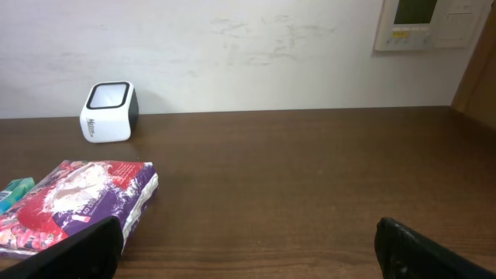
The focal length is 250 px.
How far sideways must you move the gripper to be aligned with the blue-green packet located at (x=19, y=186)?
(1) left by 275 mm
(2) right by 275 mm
1
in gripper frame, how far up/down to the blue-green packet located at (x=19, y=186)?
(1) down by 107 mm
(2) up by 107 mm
1
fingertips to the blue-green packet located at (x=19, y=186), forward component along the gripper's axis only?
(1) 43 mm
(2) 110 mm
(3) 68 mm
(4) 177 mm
4
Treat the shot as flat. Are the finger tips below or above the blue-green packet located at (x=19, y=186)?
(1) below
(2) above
1
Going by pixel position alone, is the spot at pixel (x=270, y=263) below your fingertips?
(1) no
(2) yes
2
